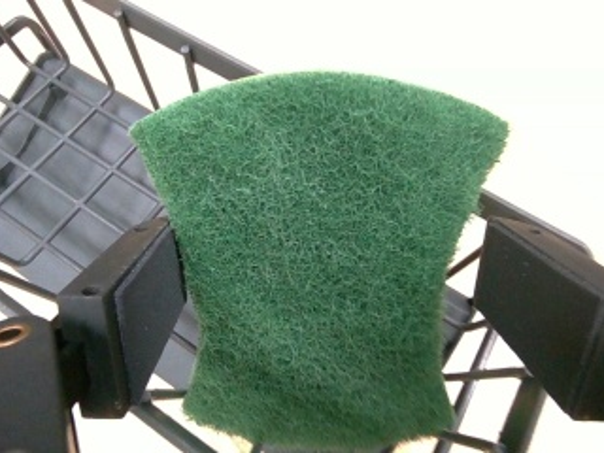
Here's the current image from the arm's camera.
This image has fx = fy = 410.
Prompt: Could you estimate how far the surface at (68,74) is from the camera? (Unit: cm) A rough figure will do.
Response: 20 cm

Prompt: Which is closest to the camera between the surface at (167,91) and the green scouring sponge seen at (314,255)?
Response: The green scouring sponge seen at (314,255)

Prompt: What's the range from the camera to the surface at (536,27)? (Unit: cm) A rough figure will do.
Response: 28 cm

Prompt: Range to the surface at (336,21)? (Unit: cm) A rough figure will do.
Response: 27 cm

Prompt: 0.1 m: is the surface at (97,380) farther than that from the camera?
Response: Nope

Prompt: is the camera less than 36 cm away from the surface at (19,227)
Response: Yep

